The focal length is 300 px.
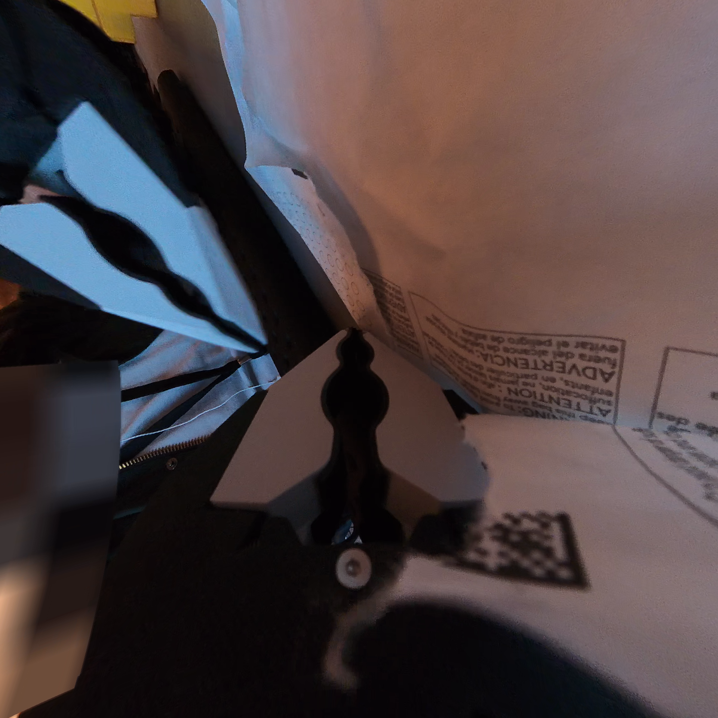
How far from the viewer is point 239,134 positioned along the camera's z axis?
8.35 inches

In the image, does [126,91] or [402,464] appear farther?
[126,91]

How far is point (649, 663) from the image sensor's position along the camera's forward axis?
0.038 meters

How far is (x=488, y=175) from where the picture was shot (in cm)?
6.2

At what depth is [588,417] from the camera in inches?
2.67

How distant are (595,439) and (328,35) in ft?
0.393

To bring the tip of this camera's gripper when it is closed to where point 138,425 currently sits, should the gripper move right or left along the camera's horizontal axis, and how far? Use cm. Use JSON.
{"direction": "left", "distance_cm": 24.5}

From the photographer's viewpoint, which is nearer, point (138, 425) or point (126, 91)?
point (126, 91)

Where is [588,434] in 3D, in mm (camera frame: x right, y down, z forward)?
(49, 16, 65)

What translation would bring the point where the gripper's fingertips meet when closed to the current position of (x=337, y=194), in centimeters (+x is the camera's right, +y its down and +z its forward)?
(-0.6, -4.7, -4.2)

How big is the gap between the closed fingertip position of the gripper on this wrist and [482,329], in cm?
8.2

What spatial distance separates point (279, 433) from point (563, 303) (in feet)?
0.240

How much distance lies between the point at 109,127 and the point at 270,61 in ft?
0.198

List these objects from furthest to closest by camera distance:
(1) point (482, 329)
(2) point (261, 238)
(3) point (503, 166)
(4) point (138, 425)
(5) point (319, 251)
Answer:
(4) point (138, 425) → (2) point (261, 238) → (5) point (319, 251) → (1) point (482, 329) → (3) point (503, 166)

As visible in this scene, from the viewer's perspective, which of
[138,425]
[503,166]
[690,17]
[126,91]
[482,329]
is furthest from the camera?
[138,425]

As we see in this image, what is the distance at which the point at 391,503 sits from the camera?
0.240 ft

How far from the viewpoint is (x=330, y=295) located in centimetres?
17.3

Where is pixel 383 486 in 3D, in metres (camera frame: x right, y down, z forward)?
(0.006, 0.031, 0.073)

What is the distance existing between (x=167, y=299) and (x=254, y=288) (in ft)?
0.348

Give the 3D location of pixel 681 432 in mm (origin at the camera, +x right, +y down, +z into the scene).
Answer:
(59, 13, 55)

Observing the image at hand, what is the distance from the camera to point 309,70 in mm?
93

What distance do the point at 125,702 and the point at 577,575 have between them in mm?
65

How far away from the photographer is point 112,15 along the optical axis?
0.908 ft

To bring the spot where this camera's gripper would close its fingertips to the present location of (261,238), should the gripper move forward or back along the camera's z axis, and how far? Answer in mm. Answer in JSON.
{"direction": "forward", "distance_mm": 54}

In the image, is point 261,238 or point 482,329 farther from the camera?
point 261,238

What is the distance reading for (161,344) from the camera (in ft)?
1.209

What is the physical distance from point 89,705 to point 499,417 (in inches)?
3.55
